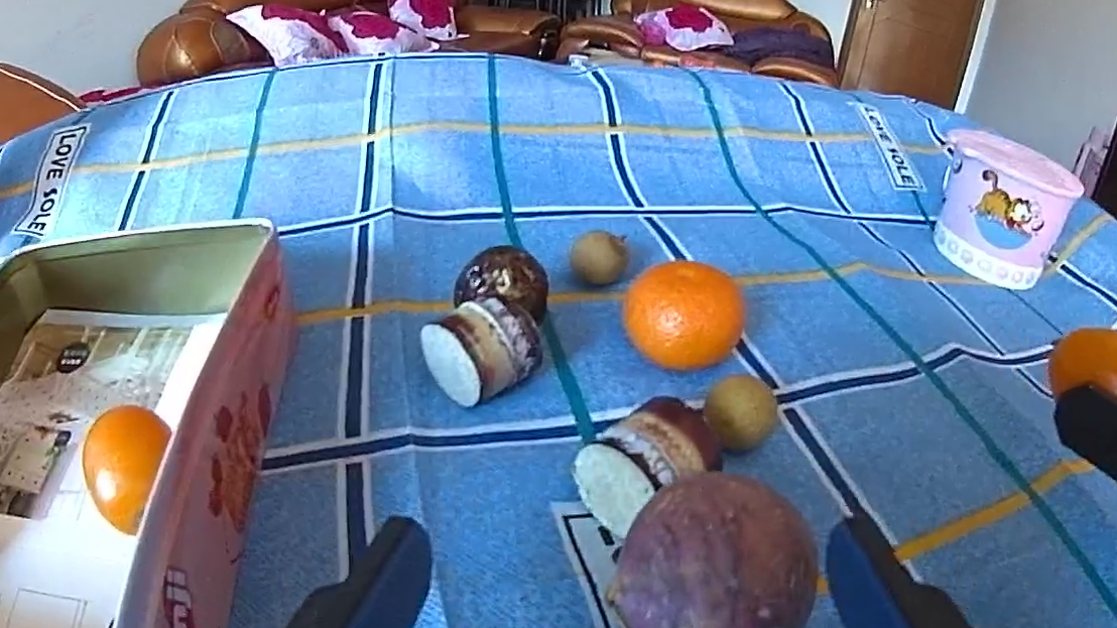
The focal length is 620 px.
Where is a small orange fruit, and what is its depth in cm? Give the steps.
Pixel: (685, 307)
Edges: (623, 315), (743, 315)
Size in pixels = 743 - 623 = 120 px
Real size ≈ 4.6 cm
Depth = focal length * real size / size in pixels = 620 * 4.6 / 120 = 23.8 cm
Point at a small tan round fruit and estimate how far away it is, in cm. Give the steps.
Pixel: (741, 407)
Edges: (720, 379), (762, 440)
Size in pixels = sqrt((762 - 720)^2 + (440 - 379)^2) = 74 px
Real size ≈ 2.5 cm
Depth = focal length * real size / size in pixels = 620 * 2.5 / 74 = 20.9 cm
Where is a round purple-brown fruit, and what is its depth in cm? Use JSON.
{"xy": [713, 590], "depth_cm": 11.3}
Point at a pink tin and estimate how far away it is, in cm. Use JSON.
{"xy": [1009, 199], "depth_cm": 32.6}
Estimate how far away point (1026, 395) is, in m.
0.254
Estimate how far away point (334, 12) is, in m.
2.127
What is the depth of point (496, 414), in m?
0.208
